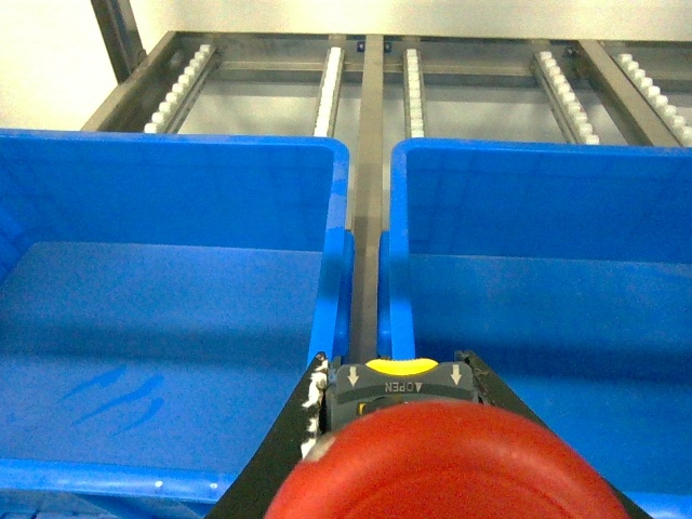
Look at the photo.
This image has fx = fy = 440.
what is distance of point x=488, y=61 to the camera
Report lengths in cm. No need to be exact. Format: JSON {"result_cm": 98}
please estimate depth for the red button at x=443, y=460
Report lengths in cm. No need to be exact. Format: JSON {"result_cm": 6}
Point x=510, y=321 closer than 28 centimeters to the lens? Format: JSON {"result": false}
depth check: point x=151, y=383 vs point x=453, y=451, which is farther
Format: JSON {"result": "point x=151, y=383"}
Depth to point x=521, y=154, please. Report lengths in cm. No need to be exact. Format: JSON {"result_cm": 42}
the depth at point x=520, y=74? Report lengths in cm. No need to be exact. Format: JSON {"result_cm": 98}
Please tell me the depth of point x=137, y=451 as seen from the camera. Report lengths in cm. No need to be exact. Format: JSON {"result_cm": 39}
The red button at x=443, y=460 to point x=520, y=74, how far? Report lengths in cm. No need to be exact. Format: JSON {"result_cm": 109}
